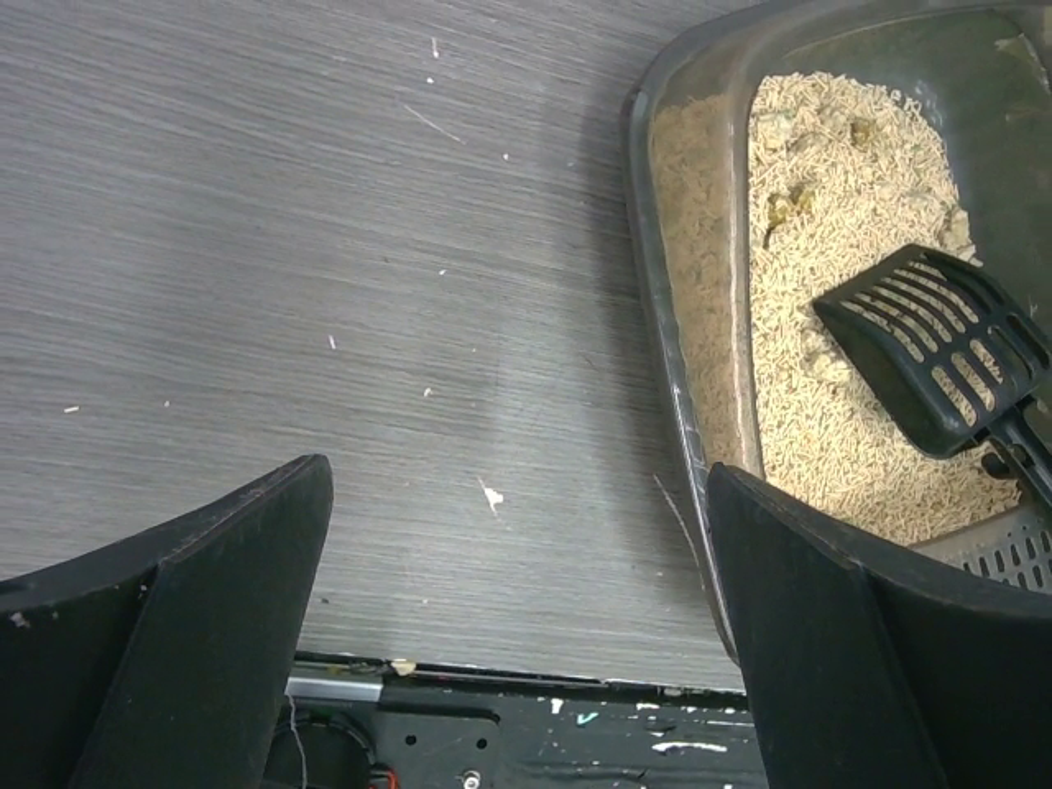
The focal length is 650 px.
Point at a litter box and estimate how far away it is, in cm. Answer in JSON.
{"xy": [973, 61], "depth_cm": 36.0}
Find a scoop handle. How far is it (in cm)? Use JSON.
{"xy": [1024, 452], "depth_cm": 35.3}
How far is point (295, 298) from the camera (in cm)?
33.5
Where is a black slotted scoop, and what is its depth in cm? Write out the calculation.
Location: (947, 352)
Opposite edges: (899, 428), (1037, 327)
Span in pixels = √((1037 − 899)² + (428 − 327)²) = 171 px
Physical span ≈ 9.7 cm
Distance from the camera = focal length × physical span ÷ span in pixels = 650 × 9.7 ÷ 171 = 36.9 cm
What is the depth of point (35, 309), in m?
0.311
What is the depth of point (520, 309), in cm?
35.9
